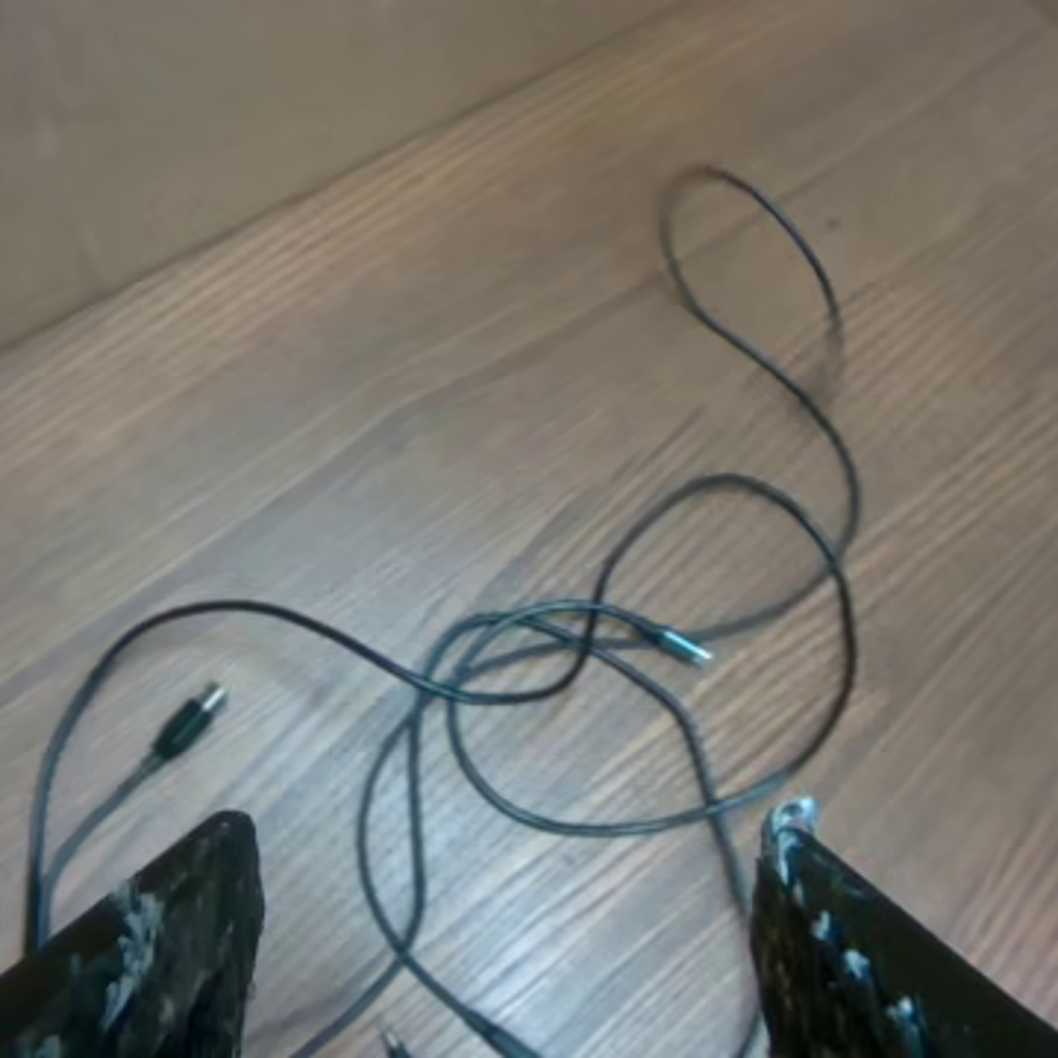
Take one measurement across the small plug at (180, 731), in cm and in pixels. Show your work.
True size: about 4.2 cm
Opposite edges: (155, 756), (222, 690)
Size in pixels = sqrt((222 - 155)^2 + (756 - 690)^2) = 94 px
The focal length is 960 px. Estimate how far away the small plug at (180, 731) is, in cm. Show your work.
Depth = focal length * true size / size in pixels = 960 * 4.2 / 94 = 42.9 cm
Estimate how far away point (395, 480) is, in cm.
52.1
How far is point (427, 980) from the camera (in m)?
0.427
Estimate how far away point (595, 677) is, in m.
0.494
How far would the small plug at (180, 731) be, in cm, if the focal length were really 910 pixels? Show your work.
Depth = focal length * true size / size in pixels = 910 * 4.2 / 94 = 40.7 cm
